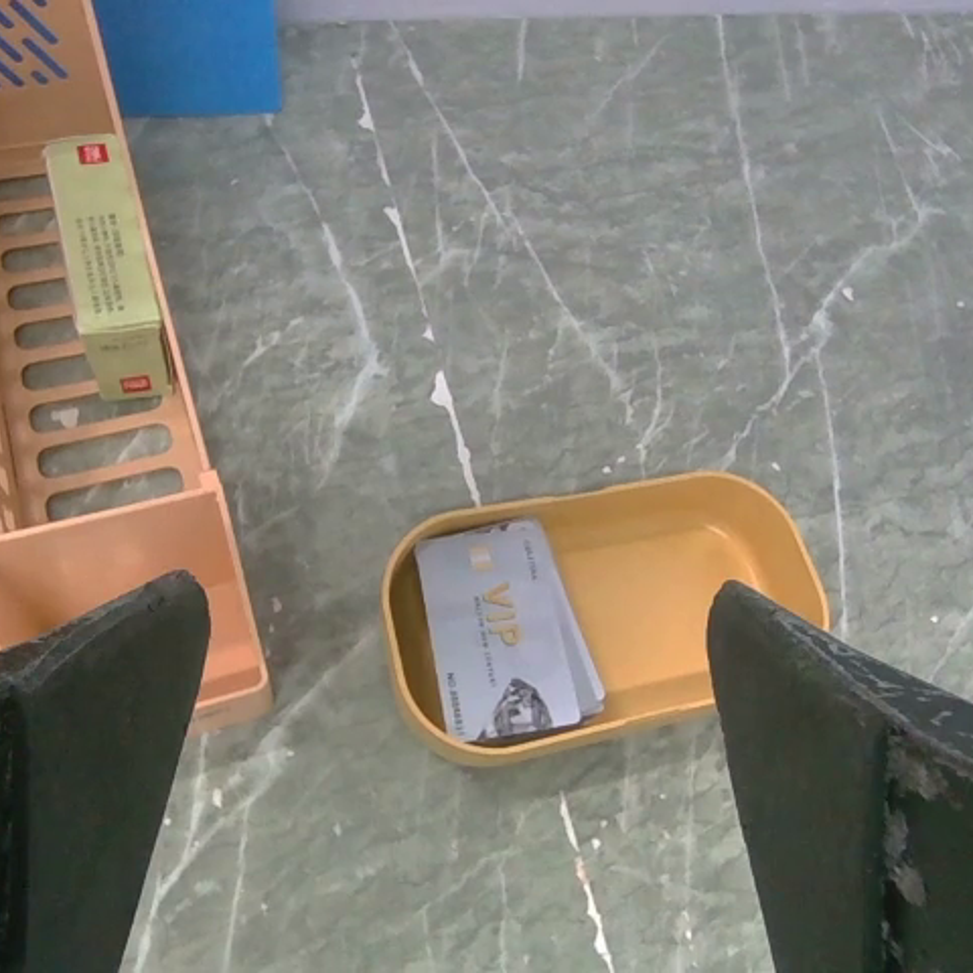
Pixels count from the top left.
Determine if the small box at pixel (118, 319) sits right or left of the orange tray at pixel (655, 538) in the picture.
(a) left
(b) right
a
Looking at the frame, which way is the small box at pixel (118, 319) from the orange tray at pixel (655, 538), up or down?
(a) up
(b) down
a
